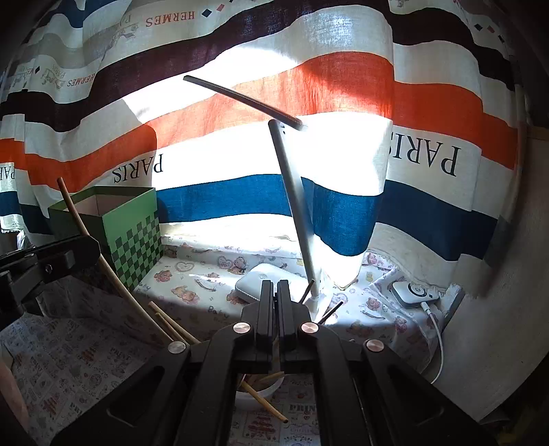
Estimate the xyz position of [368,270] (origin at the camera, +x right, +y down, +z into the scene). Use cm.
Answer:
(17.5, 7.3, 36.1)

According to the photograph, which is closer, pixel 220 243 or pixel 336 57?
pixel 336 57

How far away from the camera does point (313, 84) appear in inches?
6.92

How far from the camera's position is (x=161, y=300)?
0.27 m

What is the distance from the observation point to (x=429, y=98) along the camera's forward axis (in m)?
0.16

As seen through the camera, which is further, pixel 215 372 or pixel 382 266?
pixel 382 266

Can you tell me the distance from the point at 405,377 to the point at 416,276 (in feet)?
0.75

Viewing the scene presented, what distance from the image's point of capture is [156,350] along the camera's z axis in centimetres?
30.6

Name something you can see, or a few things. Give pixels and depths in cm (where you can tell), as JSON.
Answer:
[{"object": "desk lamp", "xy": [295, 206], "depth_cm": 23.2}, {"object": "long chopstick", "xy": [75, 214]}]

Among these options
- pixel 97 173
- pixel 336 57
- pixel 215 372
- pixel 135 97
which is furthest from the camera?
pixel 97 173

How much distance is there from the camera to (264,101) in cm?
24.0

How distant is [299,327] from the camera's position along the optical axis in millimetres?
80

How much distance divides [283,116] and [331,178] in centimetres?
8.5

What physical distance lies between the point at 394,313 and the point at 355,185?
22.9 centimetres

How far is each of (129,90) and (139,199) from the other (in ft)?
0.57

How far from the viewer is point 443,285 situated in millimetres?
204

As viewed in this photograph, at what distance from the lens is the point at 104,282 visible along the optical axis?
0.23 meters

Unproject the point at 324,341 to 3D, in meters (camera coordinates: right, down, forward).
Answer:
(0.019, 0.041, 0.070)
